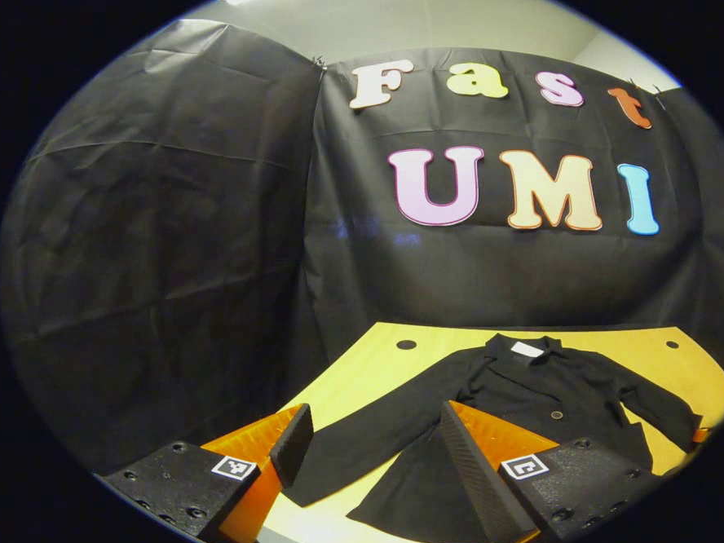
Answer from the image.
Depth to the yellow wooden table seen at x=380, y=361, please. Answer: 53.1 centimetres
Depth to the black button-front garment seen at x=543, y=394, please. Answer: 33.5 centimetres
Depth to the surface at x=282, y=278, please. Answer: 81.7 centimetres
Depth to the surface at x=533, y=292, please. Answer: 67.5 centimetres
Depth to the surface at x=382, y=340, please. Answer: 63.4 centimetres
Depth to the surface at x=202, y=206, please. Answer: 52.8 centimetres
